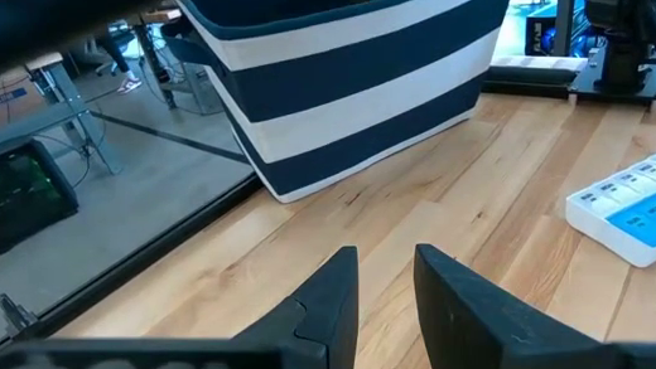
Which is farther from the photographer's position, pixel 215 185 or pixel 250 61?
pixel 215 185

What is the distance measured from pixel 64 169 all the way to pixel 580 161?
3.417 meters

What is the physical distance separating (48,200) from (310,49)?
112.85 inches

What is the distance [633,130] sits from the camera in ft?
1.711

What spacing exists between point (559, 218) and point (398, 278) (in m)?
0.185

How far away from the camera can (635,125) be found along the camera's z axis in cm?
52.9

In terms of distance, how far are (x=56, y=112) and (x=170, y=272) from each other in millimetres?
2991

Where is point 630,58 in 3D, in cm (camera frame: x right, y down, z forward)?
(43.1, -18.0, 55.6)

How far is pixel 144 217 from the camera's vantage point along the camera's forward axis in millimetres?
2498

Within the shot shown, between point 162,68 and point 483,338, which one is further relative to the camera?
point 162,68

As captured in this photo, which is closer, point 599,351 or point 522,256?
point 599,351

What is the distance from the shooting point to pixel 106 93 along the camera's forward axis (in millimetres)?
4894

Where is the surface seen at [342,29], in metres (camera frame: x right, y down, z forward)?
(0.014, -0.143, 0.378)

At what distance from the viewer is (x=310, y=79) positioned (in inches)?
15.86

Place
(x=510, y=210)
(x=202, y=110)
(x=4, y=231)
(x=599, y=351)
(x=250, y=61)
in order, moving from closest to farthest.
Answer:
(x=599, y=351) → (x=250, y=61) → (x=510, y=210) → (x=4, y=231) → (x=202, y=110)

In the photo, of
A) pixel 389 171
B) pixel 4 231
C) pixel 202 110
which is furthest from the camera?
pixel 202 110

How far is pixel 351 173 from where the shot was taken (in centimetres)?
54.8

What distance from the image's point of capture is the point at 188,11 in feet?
1.362

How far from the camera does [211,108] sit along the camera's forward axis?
12.655ft

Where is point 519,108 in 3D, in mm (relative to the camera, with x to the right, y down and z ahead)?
(310, -123, 645)

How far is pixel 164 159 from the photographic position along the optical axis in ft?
10.436

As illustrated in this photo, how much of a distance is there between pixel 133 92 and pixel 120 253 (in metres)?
3.387

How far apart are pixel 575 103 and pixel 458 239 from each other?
0.367 metres
